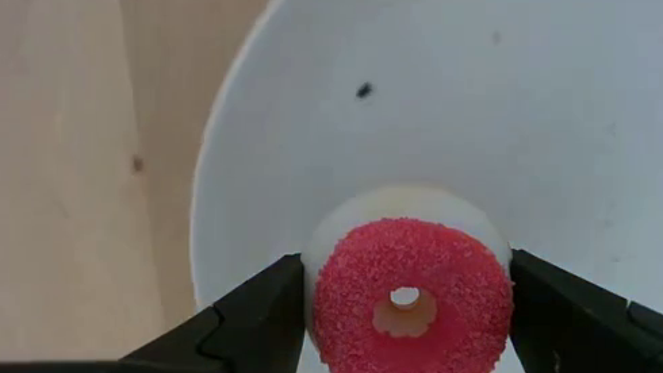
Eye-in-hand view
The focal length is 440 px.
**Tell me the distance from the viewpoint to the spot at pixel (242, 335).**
about 6.6 centimeters

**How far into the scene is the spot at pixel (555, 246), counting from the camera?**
about 11.8 centimeters

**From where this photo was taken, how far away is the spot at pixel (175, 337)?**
about 6.6 centimeters

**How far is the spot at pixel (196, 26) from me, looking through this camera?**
about 11.0 centimeters

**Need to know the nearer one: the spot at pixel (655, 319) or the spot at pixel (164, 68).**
the spot at pixel (655, 319)

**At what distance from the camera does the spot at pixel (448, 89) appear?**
about 10.8 centimeters

